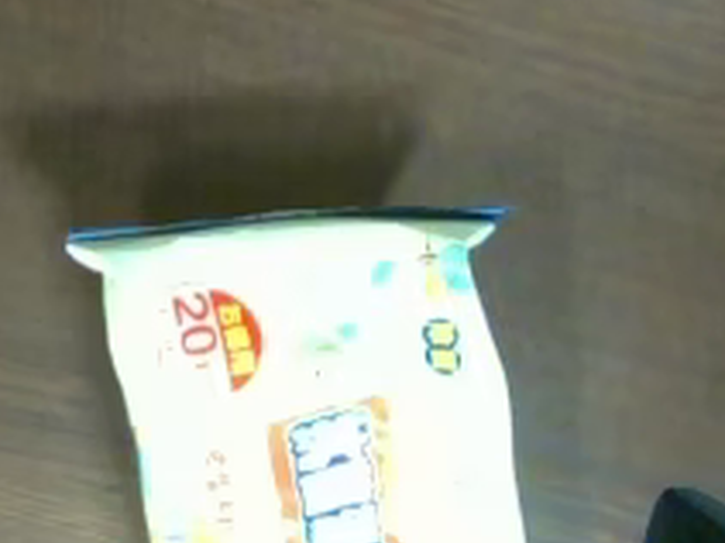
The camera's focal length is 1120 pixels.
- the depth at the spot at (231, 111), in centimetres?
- Maybe 37.7 cm.
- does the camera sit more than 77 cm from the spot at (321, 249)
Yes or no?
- No.
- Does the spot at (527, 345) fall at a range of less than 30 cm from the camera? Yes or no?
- No.
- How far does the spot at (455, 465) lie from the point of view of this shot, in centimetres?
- Depth: 37.3 cm.
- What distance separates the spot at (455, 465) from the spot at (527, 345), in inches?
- About 2.6 in.
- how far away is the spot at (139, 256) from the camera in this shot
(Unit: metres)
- About 0.334 m.
